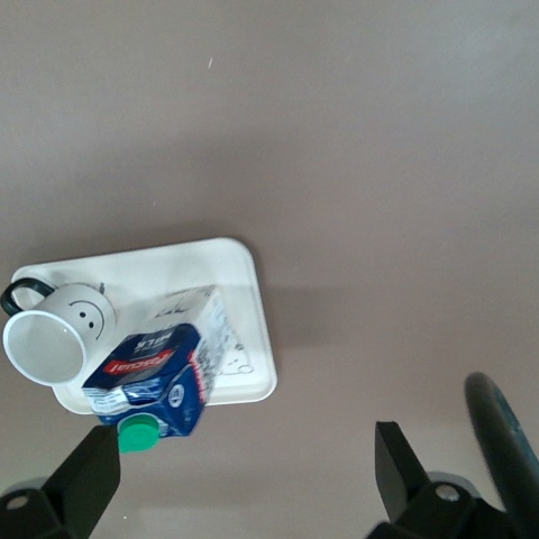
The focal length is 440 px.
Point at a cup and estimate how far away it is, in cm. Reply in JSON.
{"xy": [52, 337], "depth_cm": 51.7}
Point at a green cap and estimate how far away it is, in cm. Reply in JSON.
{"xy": [139, 435], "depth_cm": 33.4}
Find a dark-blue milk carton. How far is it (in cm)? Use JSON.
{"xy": [149, 390], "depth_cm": 32.3}
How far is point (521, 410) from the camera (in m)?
0.536
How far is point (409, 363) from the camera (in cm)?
52.8
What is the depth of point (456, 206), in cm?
45.3
